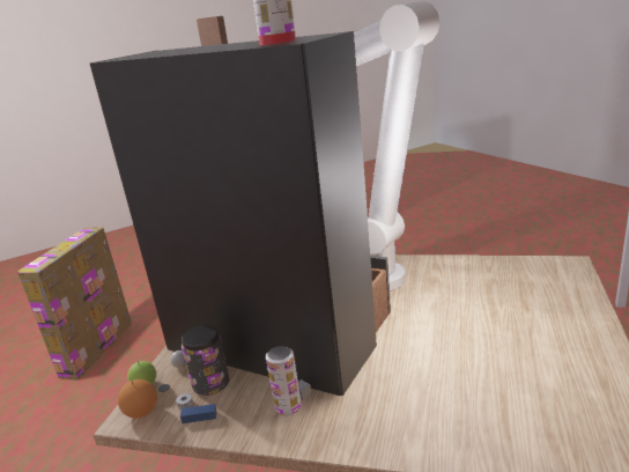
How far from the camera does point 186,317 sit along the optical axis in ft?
3.96

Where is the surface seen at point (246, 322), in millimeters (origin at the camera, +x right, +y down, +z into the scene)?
(-144, 182, 1118)

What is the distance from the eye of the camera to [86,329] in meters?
2.64

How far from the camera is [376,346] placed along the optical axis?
1.22m

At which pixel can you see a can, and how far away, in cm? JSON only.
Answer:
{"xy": [283, 380], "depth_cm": 100.0}

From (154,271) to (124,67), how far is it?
0.44 metres

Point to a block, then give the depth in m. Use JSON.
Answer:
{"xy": [198, 413], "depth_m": 1.043}

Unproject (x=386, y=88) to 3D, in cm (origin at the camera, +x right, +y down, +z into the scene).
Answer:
(16.4, -33.7, 123.0)

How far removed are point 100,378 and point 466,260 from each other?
75.37 inches

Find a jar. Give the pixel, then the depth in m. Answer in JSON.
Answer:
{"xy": [205, 360], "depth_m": 1.079}

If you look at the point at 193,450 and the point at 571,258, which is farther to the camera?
the point at 571,258

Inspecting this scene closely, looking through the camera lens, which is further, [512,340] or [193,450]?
[512,340]

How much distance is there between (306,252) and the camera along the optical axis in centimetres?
96.5

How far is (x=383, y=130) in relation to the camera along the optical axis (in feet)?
4.17

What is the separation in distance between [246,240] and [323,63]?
14.04 inches

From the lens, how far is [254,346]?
1137 mm

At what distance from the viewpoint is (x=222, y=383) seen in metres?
1.12

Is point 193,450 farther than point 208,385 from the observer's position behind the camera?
No

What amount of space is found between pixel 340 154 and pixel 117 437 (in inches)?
27.62

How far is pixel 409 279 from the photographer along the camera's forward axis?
4.883ft
